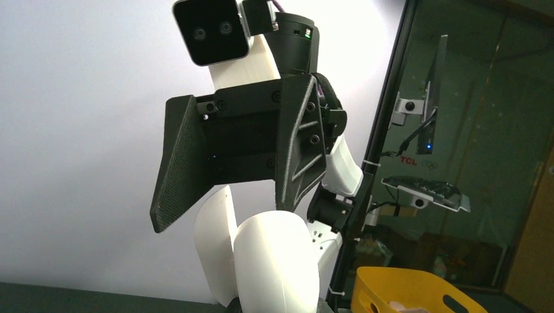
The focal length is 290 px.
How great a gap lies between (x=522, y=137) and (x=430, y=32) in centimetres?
149.2

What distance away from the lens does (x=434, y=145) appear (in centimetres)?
273.4

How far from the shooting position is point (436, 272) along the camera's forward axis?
3052 mm

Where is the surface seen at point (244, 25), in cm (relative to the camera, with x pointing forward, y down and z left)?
(17.6, -8.3, 2.2)

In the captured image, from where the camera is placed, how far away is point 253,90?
175 millimetres

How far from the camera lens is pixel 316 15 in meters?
0.675

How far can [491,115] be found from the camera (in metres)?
2.772

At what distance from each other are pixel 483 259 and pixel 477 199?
0.737m

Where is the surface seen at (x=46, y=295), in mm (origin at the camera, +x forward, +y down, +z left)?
(597, 291, 494)

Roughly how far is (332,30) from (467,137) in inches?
106.41

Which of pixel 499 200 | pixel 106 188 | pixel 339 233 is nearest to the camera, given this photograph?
pixel 339 233

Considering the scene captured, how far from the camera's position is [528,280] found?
3003 mm

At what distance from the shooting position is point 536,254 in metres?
2.974

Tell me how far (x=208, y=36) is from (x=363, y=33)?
24.68 inches

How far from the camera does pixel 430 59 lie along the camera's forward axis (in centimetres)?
258.3

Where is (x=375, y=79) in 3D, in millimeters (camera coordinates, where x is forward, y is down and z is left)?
(725, -202, -247)

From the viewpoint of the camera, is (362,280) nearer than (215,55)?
No

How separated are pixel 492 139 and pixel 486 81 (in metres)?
0.587

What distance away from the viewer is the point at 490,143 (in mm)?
2825

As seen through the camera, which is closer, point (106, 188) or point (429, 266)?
point (106, 188)

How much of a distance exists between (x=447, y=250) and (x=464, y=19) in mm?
2304

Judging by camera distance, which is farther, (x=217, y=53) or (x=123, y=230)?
(x=123, y=230)

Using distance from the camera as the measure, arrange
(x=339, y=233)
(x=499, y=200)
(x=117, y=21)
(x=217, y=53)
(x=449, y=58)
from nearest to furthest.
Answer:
1. (x=217, y=53)
2. (x=339, y=233)
3. (x=117, y=21)
4. (x=449, y=58)
5. (x=499, y=200)
